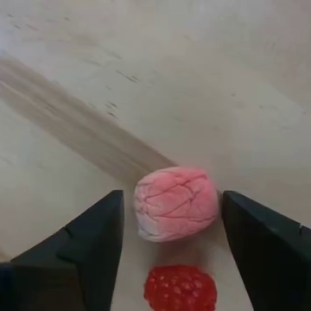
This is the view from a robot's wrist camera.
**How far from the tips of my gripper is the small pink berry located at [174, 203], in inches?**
It's 0.3 inches.

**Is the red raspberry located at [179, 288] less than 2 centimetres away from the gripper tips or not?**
No

